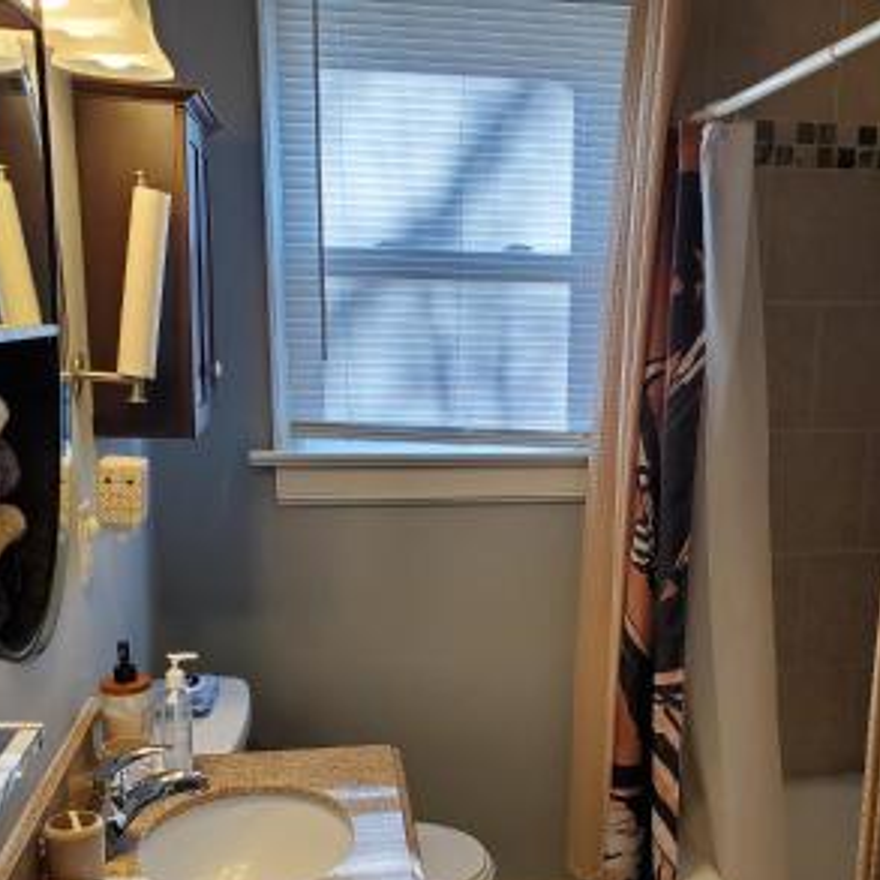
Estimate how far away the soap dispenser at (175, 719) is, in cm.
179.9
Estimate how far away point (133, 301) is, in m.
1.656
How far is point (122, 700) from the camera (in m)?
1.753
